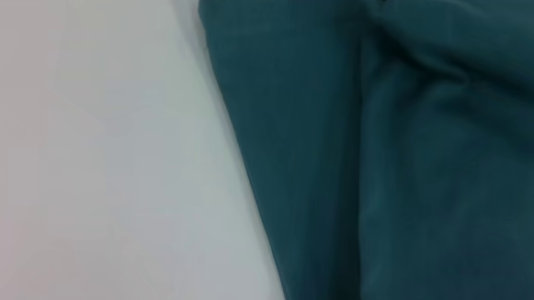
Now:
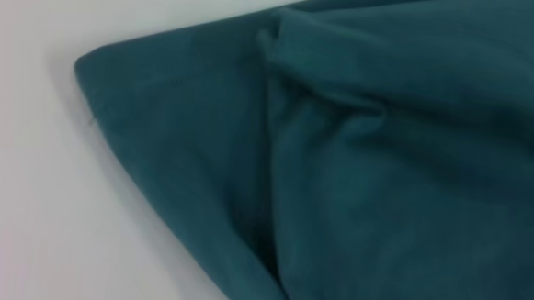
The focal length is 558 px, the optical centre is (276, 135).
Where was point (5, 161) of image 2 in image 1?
[132, 81]
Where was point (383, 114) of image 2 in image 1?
[464, 83]
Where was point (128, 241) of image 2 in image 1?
[234, 165]
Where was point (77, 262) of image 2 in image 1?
[191, 177]
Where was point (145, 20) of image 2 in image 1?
out of view
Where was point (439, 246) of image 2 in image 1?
[505, 207]
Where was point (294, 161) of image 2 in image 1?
[381, 115]
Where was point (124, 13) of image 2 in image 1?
out of view
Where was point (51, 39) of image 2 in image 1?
out of view
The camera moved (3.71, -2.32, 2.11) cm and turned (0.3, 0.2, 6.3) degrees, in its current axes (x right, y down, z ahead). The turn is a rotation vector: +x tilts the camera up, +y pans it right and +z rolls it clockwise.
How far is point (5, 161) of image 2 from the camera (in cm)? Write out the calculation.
Match in image 1: (132, 81)
Lens distortion: small
Without the rotation = (132, 81) rotated by (-0.3, -0.2, -6.3) degrees = (125, 100)
Shift in x = 125 - 5 = 120 px
Pixels from centre = 125 - 276 = -151 px
Depth = (focal length * move right - pixels from centre * move ahead) / shift = (558 * 3.71 - (-151) * 2.11) / 120 = (2070.18 - (-318.61)) / 120 = 2388.79 / 120 = 19.9 cm
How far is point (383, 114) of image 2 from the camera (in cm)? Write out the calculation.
Match in image 1: (464, 83)
Lens distortion: small
Without the rotation = (464, 83) rotated by (-0.3, -0.2, -6.3) degrees = (455, 66)
Shift in x = 455 - 383 = 72 px
Pixels from centre = 455 - 276 = 179 px
Depth = (focal length * move right - pixels from centre * move ahead) / shift = (558 * 3.71 - 179 * 2.11) / 72 = (2070.18 - 377.69) / 72 = 1692.49 / 72 = 23.5 cm
